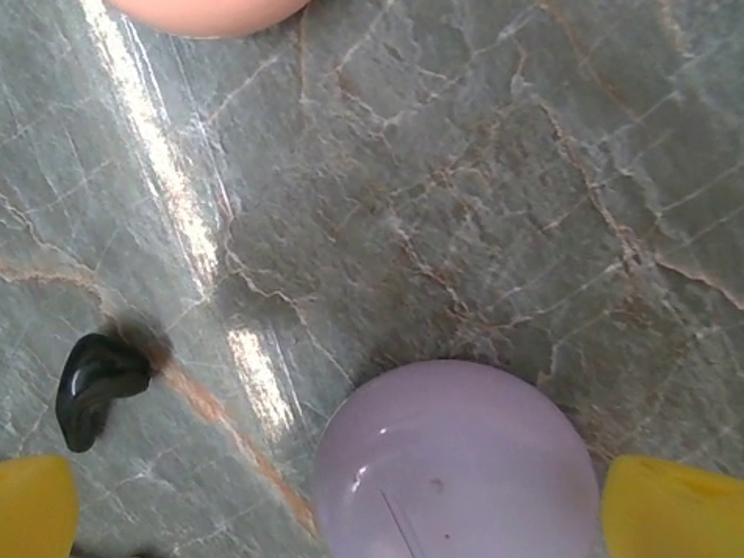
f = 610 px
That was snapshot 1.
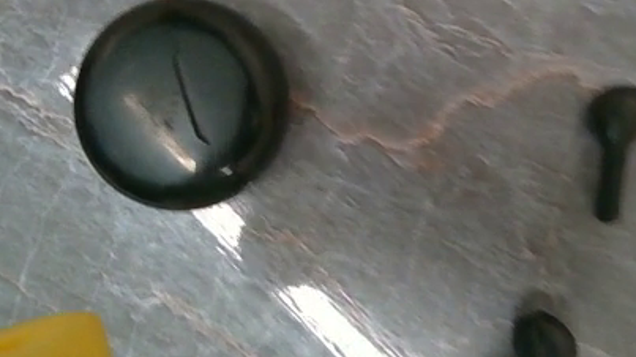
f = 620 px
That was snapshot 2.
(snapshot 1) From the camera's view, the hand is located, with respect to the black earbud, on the right.
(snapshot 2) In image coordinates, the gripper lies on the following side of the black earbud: left.
